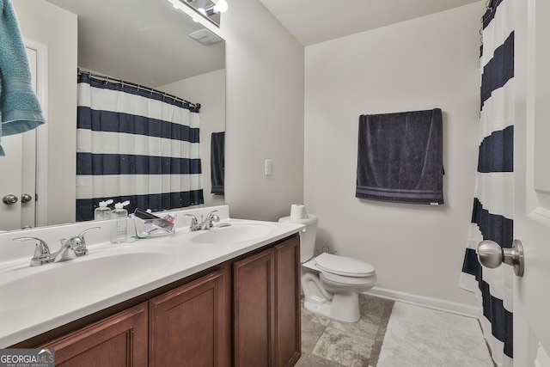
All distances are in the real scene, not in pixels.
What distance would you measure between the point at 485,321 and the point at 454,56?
1.90 metres

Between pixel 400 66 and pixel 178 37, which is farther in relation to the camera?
pixel 400 66

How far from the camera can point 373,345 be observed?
163 cm

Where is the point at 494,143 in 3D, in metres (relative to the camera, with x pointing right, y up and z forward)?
(1.19, 0.21, 1.39)

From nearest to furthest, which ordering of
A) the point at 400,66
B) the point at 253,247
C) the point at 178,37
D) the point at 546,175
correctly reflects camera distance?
the point at 546,175, the point at 253,247, the point at 178,37, the point at 400,66

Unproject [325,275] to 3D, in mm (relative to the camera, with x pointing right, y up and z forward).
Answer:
(368, -673, 1881)

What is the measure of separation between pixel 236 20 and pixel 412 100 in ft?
5.08

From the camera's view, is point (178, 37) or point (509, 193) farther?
point (178, 37)

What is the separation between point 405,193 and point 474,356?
113cm

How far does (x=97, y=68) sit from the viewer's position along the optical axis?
1.08 metres

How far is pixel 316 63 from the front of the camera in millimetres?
2590

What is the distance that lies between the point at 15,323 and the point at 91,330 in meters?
0.14

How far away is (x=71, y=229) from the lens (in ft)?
3.19

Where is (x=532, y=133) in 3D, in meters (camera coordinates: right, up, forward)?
(0.42, 0.08, 0.42)

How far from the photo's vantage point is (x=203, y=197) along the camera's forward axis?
5.18 ft

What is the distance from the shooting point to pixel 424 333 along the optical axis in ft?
5.74

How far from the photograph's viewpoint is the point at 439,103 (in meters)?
2.09

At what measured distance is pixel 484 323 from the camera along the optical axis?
1.56m

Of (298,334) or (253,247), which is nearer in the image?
(253,247)

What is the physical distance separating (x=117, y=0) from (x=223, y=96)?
2.26ft

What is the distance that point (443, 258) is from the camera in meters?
2.08

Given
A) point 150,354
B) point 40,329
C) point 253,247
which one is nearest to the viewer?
point 40,329

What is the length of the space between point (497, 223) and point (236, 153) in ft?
4.98
